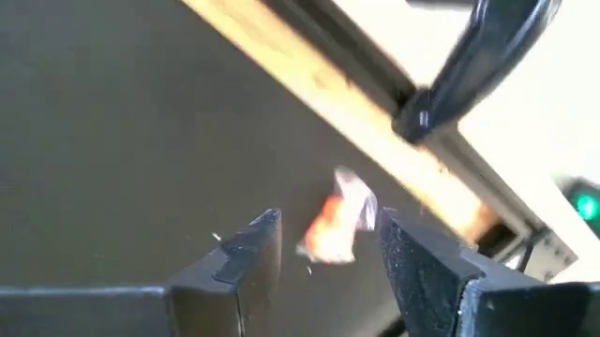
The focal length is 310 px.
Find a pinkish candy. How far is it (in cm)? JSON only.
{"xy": [338, 225], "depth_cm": 18.5}
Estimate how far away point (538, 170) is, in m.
0.211
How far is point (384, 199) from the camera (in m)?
0.196
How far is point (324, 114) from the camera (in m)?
0.160
